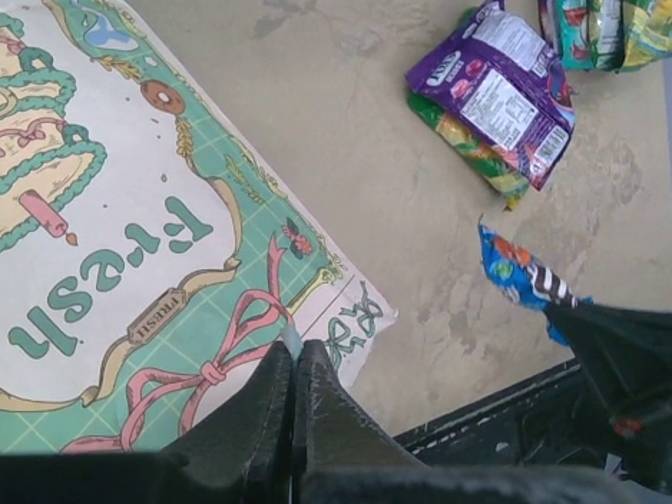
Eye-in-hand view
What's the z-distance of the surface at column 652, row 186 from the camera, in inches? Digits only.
28.6
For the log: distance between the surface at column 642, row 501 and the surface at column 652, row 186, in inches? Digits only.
16.1
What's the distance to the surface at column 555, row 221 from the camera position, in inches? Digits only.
24.7
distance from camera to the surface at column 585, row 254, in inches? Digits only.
25.9
